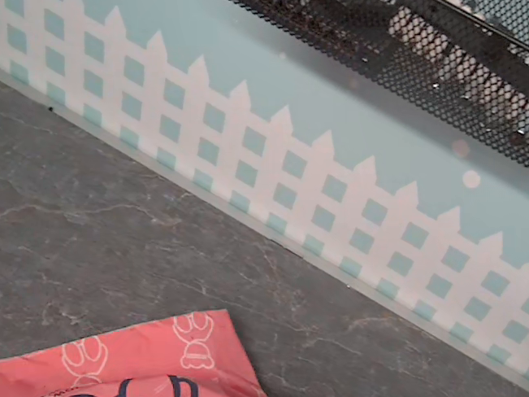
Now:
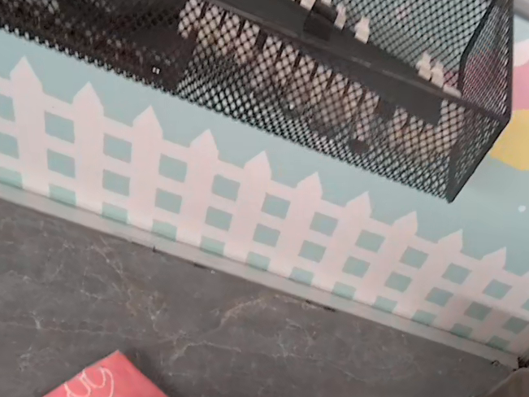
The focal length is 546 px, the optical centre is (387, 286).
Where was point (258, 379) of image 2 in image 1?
[374, 384]
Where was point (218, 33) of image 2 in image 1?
[418, 38]
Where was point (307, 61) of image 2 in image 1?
[483, 69]
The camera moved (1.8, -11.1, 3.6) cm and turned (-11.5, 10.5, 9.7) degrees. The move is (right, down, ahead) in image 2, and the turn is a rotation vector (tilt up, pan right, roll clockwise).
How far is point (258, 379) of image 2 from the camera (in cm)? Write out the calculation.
Same point in image 1: (374, 384)
Lens distortion: small, but non-square pixels can throw off triangulation
Estimated depth ≈ 63.1 cm
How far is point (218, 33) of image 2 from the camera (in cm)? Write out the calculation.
Same point in image 1: (418, 38)
Lens distortion: small, but non-square pixels can throw off triangulation
Estimated depth ≈ 34.3 cm
